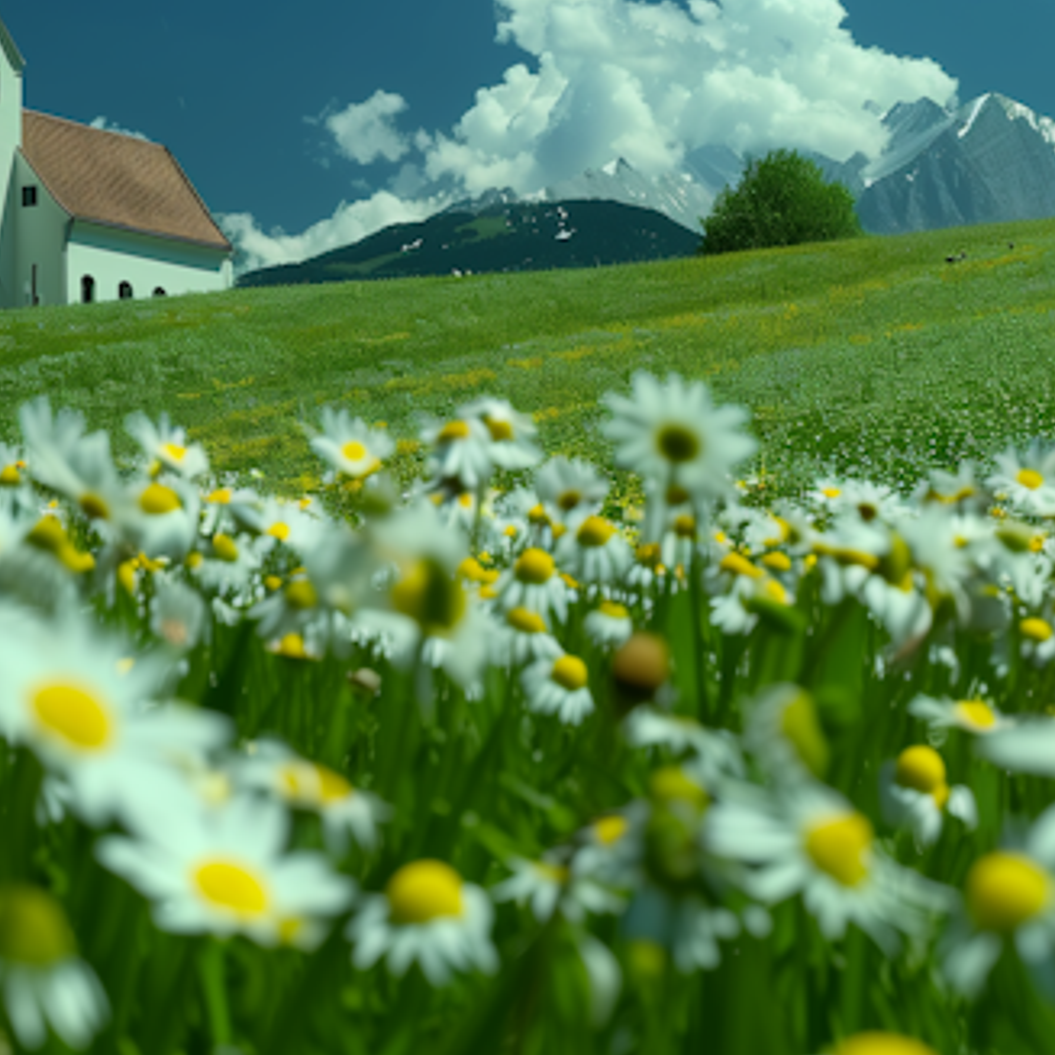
The real-world length of the white daisy flower near (230, 872) comes to approximately 4 centimetres.
The daisy near (82, 711) lies at roughly 24 centimetres from the camera.
